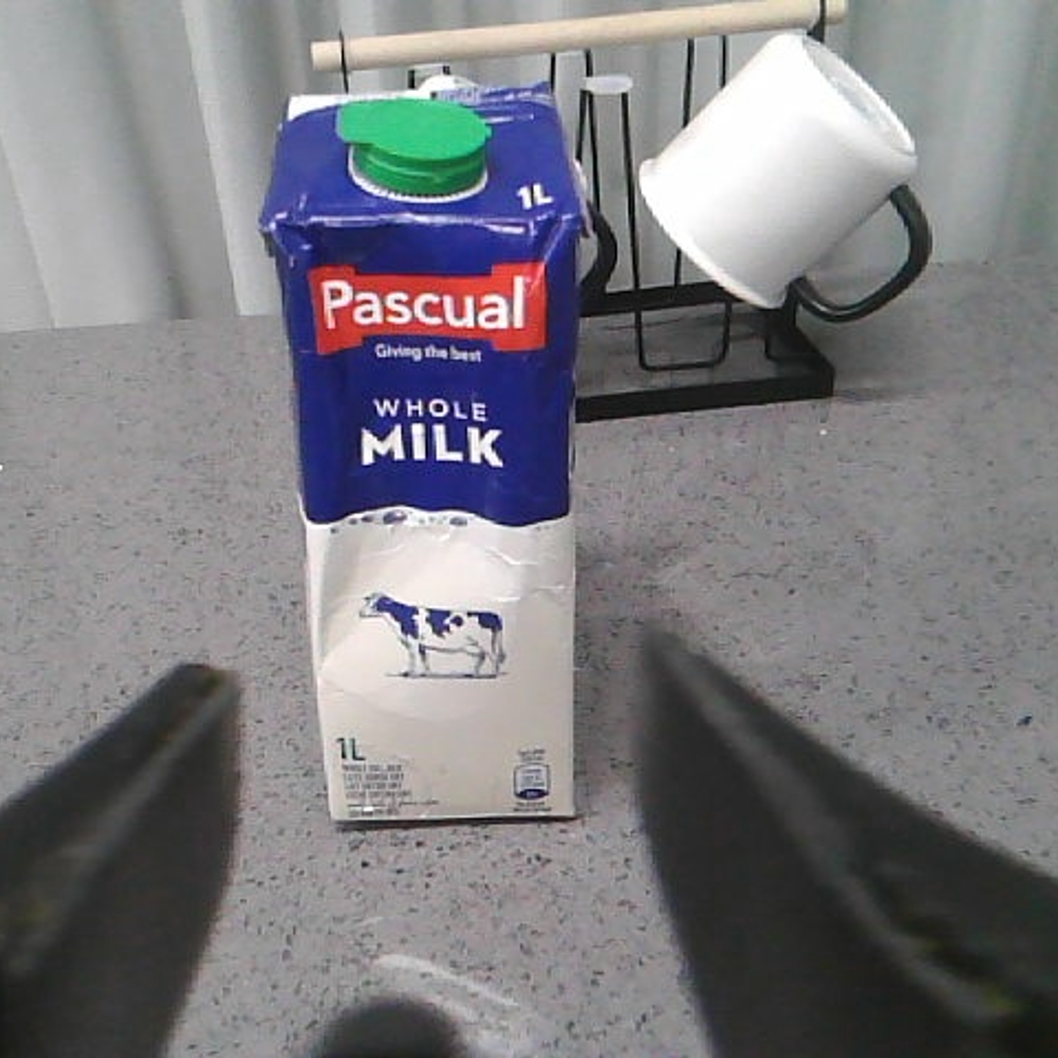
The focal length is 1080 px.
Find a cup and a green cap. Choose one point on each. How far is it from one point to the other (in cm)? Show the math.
Cup: at (796, 153), depth ≈ 44.7 cm
Green cap: at (415, 144), depth ≈ 24.5 cm
Offset in the image plane ≈ 16.4 cm
Depth offset = 44.7 - 24.5 = 20.2 cm
Total distance = √(offset in the image plane² + depth offset²) = √(16.4² + 20.2²) = 26.0 cm
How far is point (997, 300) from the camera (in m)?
0.62
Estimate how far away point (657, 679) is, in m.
0.11
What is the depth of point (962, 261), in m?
0.67
